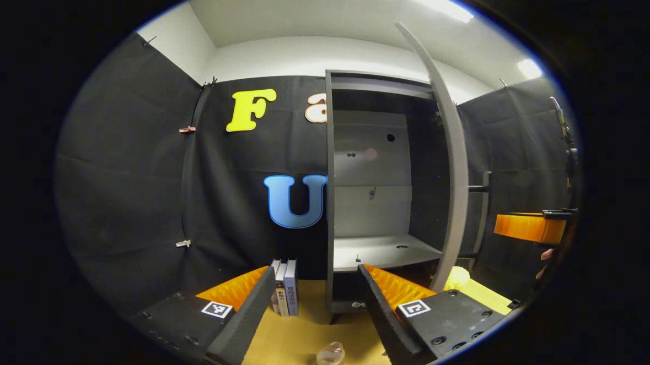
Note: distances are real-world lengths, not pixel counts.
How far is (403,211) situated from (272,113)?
2.902 ft

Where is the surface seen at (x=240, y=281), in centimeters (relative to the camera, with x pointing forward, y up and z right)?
(10.8, -9.0, -6.6)

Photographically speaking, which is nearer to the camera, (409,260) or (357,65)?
(409,260)

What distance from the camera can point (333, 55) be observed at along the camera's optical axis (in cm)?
97.9

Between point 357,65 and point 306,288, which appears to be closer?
point 306,288

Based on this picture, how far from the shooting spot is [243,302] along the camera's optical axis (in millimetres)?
81

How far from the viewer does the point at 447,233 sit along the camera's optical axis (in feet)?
1.364

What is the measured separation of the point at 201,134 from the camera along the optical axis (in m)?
0.811

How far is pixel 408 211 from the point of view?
2.349ft

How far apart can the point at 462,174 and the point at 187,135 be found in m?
1.275

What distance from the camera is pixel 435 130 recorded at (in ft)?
1.611

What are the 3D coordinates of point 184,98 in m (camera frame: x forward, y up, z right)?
(0.669, 0.571, -0.811)

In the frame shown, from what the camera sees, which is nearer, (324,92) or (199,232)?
(199,232)

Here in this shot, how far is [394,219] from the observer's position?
0.715 m

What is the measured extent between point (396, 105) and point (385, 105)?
48 millimetres

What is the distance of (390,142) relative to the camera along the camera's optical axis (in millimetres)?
719

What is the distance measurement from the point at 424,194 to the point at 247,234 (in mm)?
866
